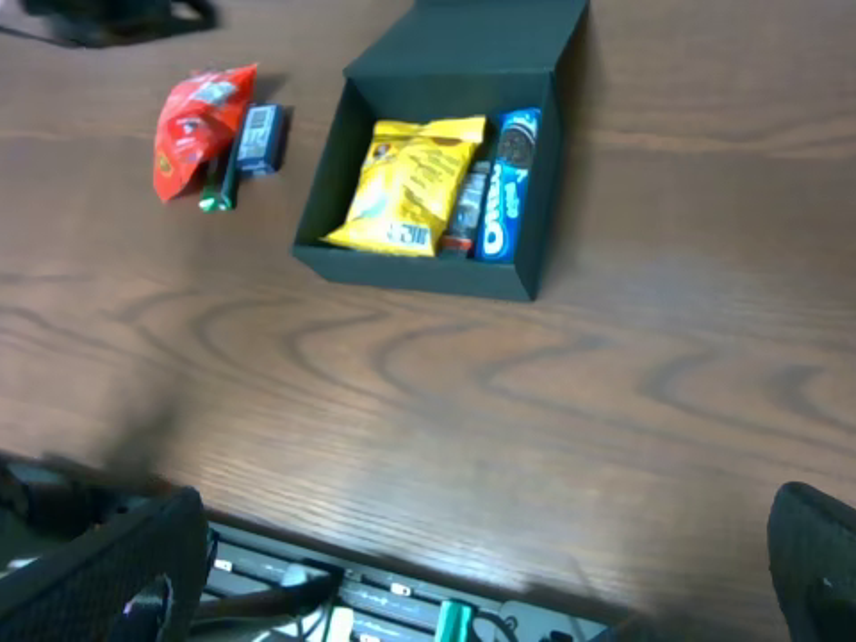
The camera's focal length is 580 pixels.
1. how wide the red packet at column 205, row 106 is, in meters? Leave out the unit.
0.076
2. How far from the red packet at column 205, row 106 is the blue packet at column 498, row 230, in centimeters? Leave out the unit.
36.9
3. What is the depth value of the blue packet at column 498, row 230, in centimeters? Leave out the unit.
47.7
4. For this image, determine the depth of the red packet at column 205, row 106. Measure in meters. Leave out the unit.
0.613
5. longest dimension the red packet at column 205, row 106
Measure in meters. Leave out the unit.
0.155
